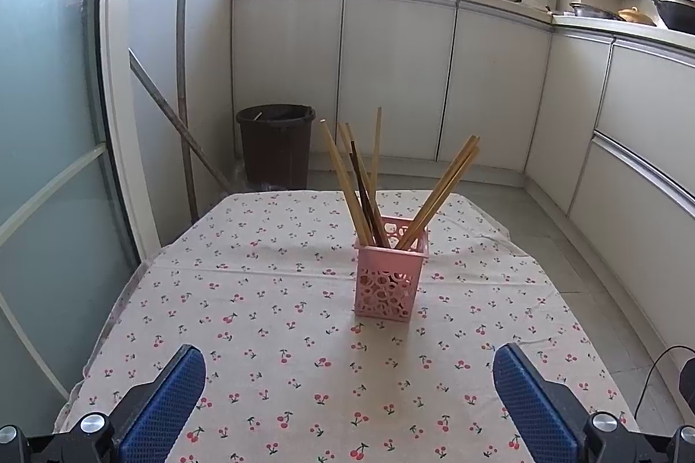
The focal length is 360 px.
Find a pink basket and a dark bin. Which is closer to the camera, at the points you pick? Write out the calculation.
Pink basket: at (388, 272), depth ≈ 38.4 cm
Dark bin: at (275, 132), depth ≈ 102.3 cm
Comparison: 38.4 < 102.3
Closer: pink basket
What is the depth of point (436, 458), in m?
0.28
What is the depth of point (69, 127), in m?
0.31
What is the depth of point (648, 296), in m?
0.68
